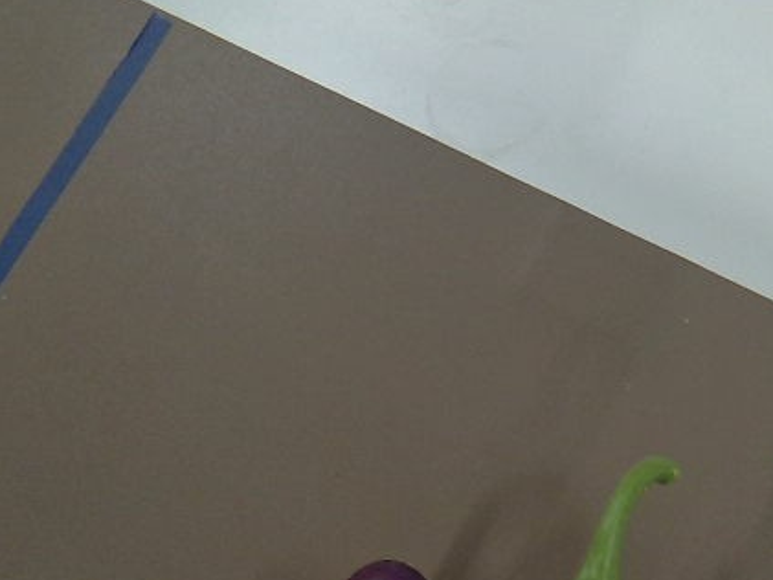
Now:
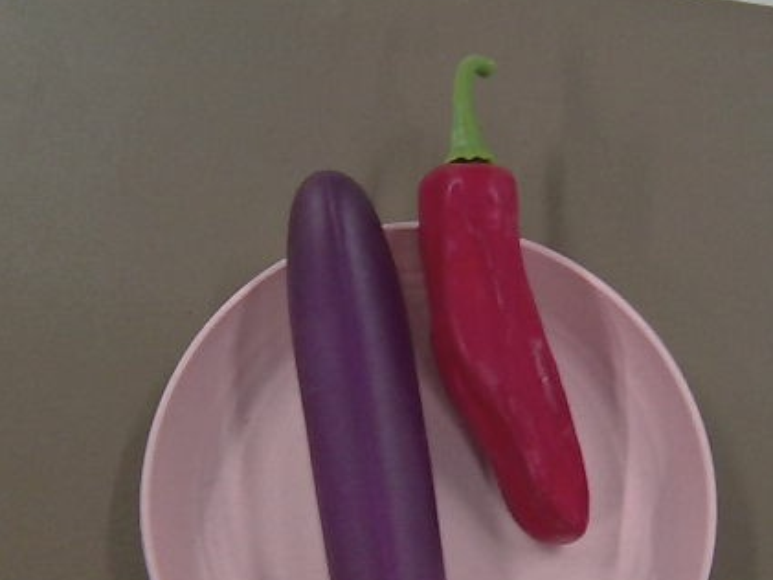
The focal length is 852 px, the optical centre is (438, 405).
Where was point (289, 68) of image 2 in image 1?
[438, 333]
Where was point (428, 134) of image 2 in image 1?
[572, 484]
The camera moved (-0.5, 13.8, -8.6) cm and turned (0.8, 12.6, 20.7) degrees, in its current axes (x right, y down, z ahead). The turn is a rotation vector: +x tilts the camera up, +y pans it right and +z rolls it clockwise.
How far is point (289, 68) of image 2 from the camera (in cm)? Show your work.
Same point in image 1: (438, 333)
Lens distortion: small
Without the rotation = (438, 333) rotated by (-0.8, -12.6, -20.7) degrees = (227, 382)
Shift in y = 382 - 68 = 314 px
Pixels from centre = 382 - 405 = -23 px
Depth = (focal length * move down - pixels from centre * move ahead) / shift = (852 * 13.8 - (-23) * (-8.6)) / 314 = (11757.6 - 197.8) / 314 = 11559.8 / 314 = 36.8 cm
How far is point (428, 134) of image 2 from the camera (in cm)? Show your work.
Same point in image 1: (572, 484)
Lens distortion: small
Without the rotation = (572, 484) rotated by (-0.8, -12.6, -20.7) degrees = (409, 476)
Shift in y = 476 - 134 = 342 px
Pixels from centre = 476 - 405 = 71 px
Depth = (focal length * move down - pixels from centre * move ahead) / shift = (852 * 13.8 - 71 * (-8.6)) / 342 = (11757.6 - (-610.6)) / 342 = 12368.2 / 342 = 36.2 cm
